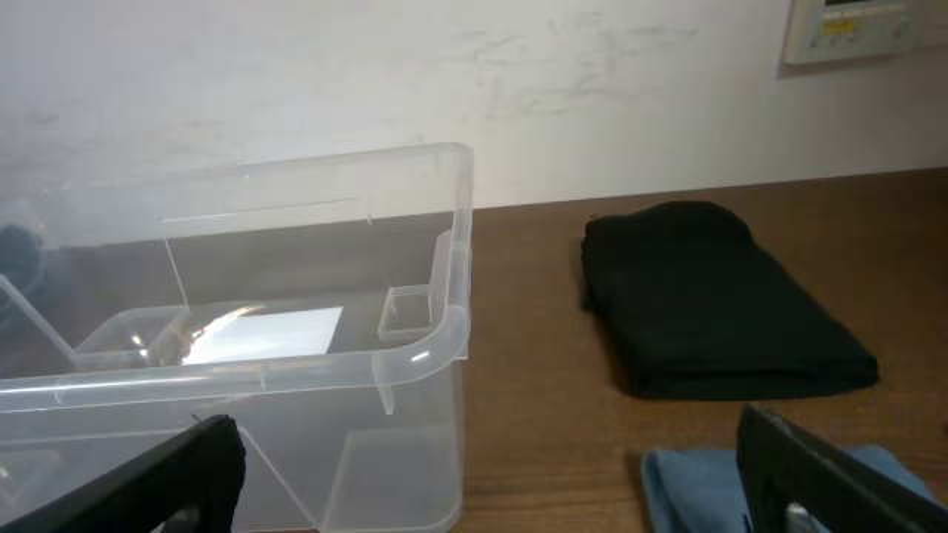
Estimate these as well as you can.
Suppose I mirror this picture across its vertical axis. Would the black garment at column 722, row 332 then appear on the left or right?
left
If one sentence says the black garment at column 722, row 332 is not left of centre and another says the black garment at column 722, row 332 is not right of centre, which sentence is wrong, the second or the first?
the second
